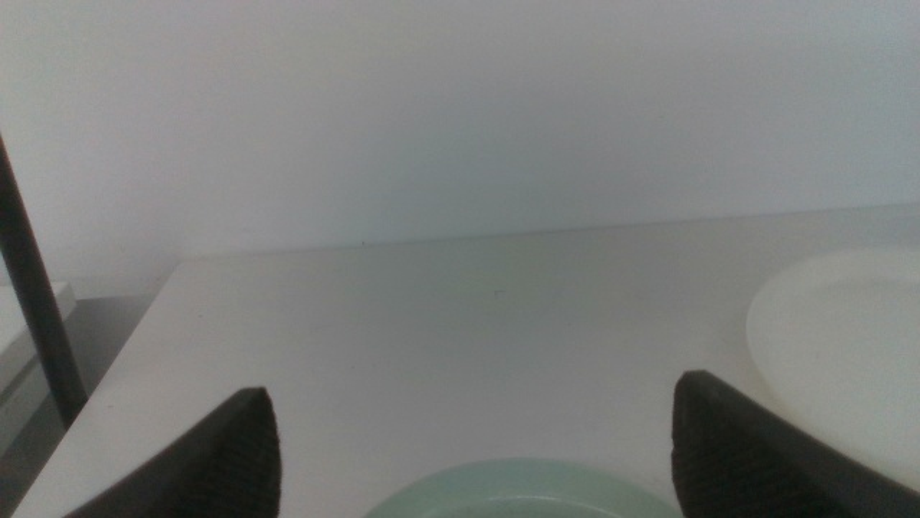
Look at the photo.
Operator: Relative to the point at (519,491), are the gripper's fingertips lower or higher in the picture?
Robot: higher
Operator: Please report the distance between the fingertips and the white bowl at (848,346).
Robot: 43.4 centimetres
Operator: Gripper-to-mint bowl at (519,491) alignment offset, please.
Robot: right by 2.8 centimetres, down by 16.8 centimetres
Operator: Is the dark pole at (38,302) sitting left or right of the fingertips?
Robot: left
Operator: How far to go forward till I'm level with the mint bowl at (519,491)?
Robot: 18.1 centimetres
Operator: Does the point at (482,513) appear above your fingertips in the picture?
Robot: no
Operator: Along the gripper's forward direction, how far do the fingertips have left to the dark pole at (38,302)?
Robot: 25.3 centimetres
